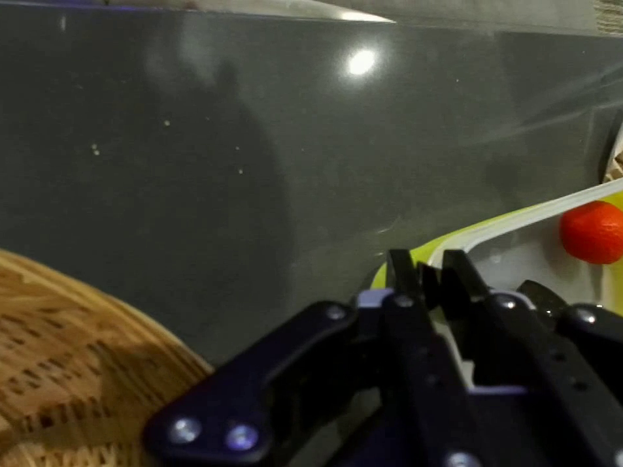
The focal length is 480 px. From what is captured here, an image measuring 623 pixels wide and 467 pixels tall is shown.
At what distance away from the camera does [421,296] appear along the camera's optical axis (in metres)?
0.126

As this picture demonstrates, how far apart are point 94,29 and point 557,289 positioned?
329 millimetres

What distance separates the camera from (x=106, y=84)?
19.4cm

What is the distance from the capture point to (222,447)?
7.7cm

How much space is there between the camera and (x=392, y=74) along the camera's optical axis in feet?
0.907

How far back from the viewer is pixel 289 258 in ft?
0.762

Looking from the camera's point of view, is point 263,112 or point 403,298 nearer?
point 403,298

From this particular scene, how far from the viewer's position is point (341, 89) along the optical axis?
0.838 ft

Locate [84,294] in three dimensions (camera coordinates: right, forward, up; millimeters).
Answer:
(-58, 127, -16)

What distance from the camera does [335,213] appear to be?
24.8 cm

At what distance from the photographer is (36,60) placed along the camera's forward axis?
0.598 feet

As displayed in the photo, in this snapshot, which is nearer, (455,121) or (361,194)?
(361,194)

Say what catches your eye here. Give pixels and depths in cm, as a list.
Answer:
- round red-orange fruit (595, 231): 30.8 cm

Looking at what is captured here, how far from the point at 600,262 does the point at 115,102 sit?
12.68 inches

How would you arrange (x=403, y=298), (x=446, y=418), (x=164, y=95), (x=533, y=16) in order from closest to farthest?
(x=446, y=418) → (x=403, y=298) → (x=164, y=95) → (x=533, y=16)

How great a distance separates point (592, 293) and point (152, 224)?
33.3 centimetres

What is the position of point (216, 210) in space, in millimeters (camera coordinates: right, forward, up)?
(-41, 215, 10)

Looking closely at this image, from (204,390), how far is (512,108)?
1.057 ft
